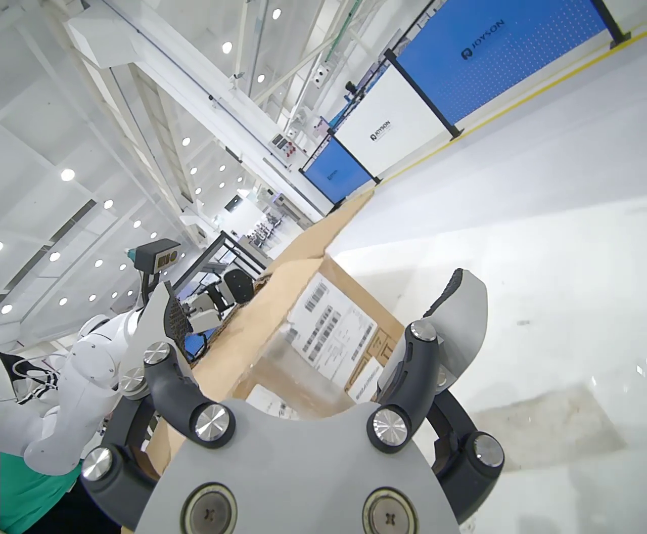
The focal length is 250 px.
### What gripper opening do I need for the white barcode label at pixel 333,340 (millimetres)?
87

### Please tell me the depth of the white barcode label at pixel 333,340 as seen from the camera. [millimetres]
244

